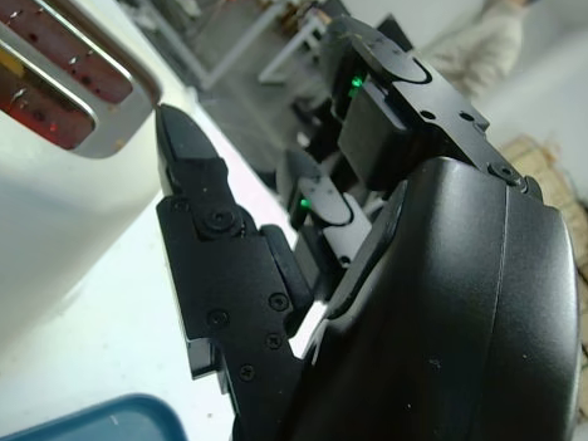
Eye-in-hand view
> What's the depth of the surface at [160, 430] in this frame?
Close to 25.0 cm.
> I want to know how far the surface at [254, 391] is from the camera.
About 6.7 cm from the camera.
> Work out how far the surface at [81, 381] is from the camera's viewpoint.
I'd say 23.7 cm.
> Depth estimate for the surface at [223, 336], please.
The surface at [223, 336] sits about 7.2 cm away.
